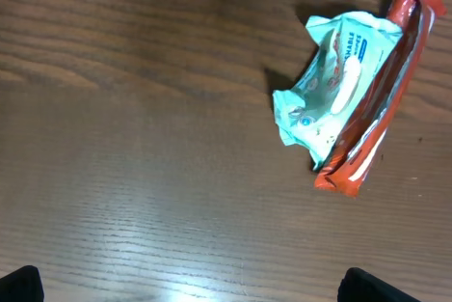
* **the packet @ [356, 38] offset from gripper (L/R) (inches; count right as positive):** 4.8
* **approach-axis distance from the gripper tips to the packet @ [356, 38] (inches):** 7.0
